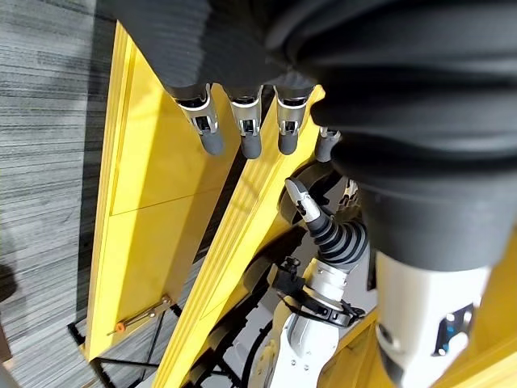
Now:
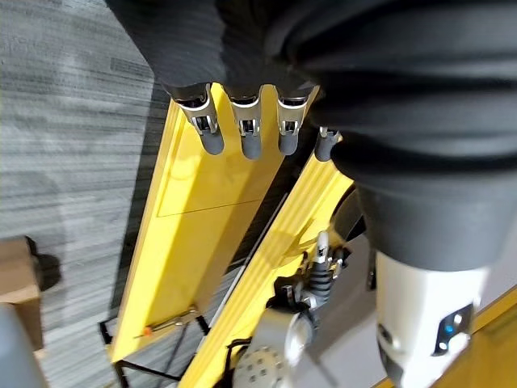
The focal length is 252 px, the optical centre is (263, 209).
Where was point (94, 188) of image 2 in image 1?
[37, 191]
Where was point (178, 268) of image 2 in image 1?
[143, 262]
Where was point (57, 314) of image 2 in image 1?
[21, 323]
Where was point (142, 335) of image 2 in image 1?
[116, 331]
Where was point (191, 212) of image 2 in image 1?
[148, 206]
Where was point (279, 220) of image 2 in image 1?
[228, 211]
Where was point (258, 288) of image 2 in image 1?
[216, 276]
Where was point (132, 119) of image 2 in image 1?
[69, 114]
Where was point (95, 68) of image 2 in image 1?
[19, 64]
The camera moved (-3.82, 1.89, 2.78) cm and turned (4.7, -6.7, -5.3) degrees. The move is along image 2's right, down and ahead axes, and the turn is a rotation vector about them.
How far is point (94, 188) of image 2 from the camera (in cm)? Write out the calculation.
Match in image 1: (37, 191)
Lens distortion: small
Without the rotation = (37, 191) rotated by (-4.7, 6.7, 5.3) degrees = (88, 195)
Parallax in y = 195 - 188 = 7 px, too small to triangulate
Estimated depth ≈ 79.3 cm
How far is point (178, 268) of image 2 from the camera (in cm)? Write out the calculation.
Match in image 1: (143, 262)
Lens distortion: small
Without the rotation = (143, 262) rotated by (-4.7, 6.7, 5.3) degrees = (170, 271)
Parallax in x = 170 - 178 = -8 px, too small to triangulate
Estimated depth ≈ 101.4 cm
